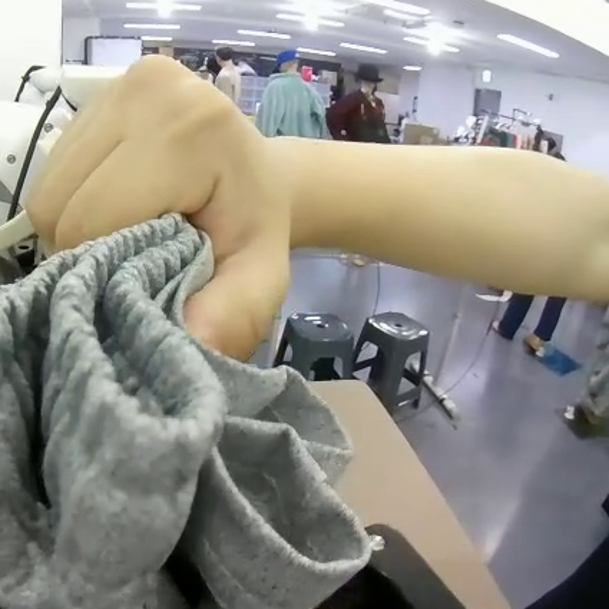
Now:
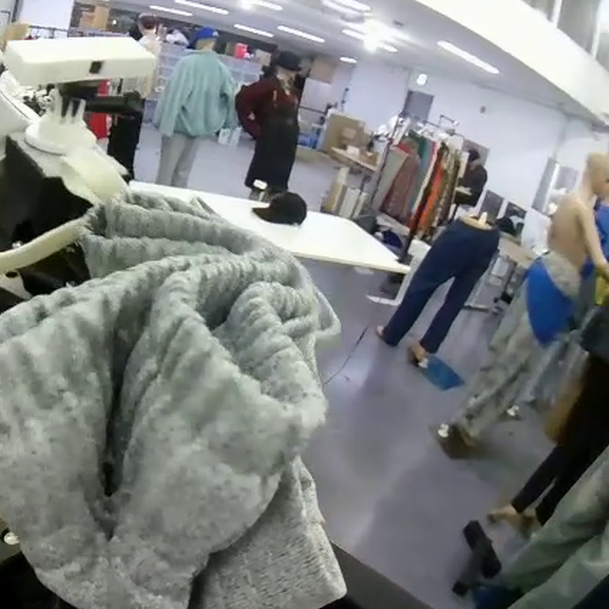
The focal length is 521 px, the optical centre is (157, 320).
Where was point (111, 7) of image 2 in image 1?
[174, 47]
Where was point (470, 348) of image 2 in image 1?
[579, 333]
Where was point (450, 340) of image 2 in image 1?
[560, 327]
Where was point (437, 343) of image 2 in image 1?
[550, 331]
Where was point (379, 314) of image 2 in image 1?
[495, 311]
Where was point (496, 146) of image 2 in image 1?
[569, 132]
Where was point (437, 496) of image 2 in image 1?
[573, 475]
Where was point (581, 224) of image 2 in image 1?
out of view
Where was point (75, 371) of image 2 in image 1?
moved
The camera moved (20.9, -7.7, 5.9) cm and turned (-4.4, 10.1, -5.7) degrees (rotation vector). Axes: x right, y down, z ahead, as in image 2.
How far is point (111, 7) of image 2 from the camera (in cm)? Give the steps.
In image 1: (174, 47)
Lens distortion: too large to triangulate
Estimated depth ≈ 594.1 cm
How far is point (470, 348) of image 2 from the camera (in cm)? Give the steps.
In image 1: (579, 333)
Lens distortion: too large to triangulate
Estimated depth ≈ 350.3 cm
